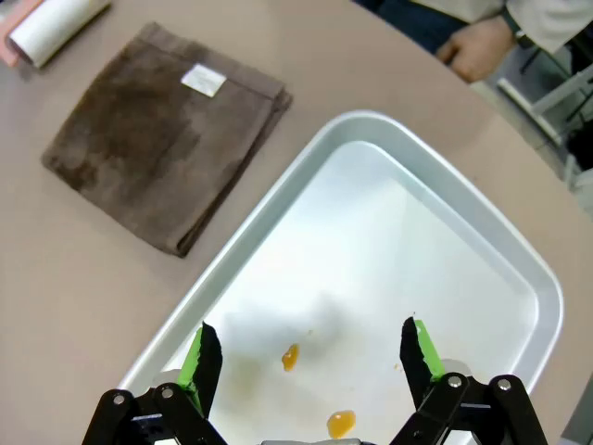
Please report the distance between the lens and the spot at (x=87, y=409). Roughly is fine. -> Approximately 21 cm
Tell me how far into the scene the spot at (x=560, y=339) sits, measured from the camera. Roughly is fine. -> Approximately 27 cm
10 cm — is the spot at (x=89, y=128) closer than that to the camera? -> Nope
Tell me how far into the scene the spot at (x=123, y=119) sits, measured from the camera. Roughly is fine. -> Approximately 24 cm
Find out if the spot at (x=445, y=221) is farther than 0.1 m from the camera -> Yep
